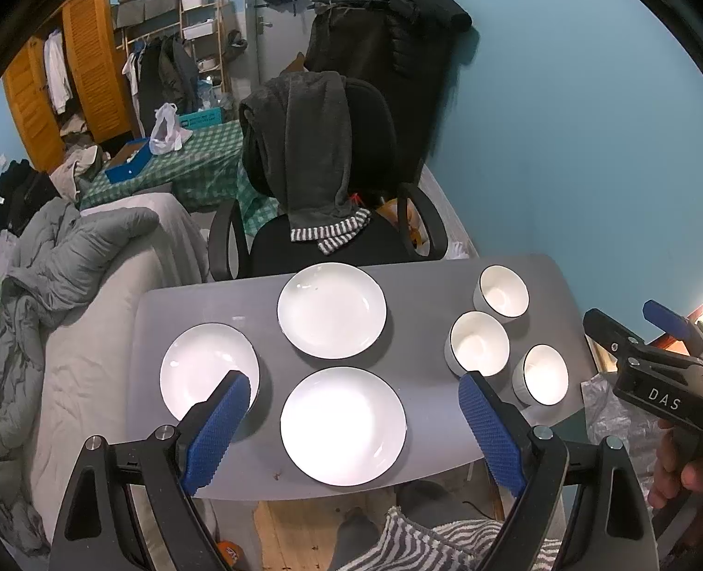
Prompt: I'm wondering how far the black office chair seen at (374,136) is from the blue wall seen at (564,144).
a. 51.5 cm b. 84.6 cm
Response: a

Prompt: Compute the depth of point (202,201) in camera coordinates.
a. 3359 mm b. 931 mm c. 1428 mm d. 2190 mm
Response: c

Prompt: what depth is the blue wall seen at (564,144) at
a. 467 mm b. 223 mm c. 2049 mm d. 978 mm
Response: a

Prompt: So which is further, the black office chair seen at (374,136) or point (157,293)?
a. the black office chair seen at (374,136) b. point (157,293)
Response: a

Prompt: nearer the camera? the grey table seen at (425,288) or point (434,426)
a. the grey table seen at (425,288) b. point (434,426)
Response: b

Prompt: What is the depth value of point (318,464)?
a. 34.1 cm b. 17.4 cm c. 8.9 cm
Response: a

